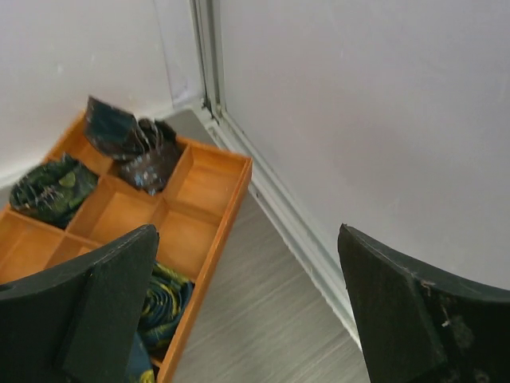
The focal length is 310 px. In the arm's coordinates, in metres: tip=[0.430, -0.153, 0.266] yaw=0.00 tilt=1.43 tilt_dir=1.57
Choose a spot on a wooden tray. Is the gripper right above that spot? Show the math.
Wooden tray: at (194, 213)
Going straight down, the gripper lands at: (246, 323)
Offset right in the image ≈ -0.067 m
Offset up in the image ≈ 0.125 m
Image right, in the arm's axes = (cos(yaw), sin(yaw)) = (cos(0.00), sin(0.00)) = (1.000, 0.000)
Image up, in the arm's axes = (-sin(yaw), cos(yaw)) = (0.000, 1.000)
Move = offset right × image right + offset up × image up = -0.067 × (1.000, 0.000) + 0.125 × (0.000, 1.000) = (-0.067, 0.125) m
Target = tip + move = (0.430, -0.153) + (-0.067, 0.125) = (0.363, -0.028) m
Distance to move = √((-0.067)² + 0.125²) = 0.142 m
Lined up (within 0.02 m)? 0.142 ≥ 0.02, so no
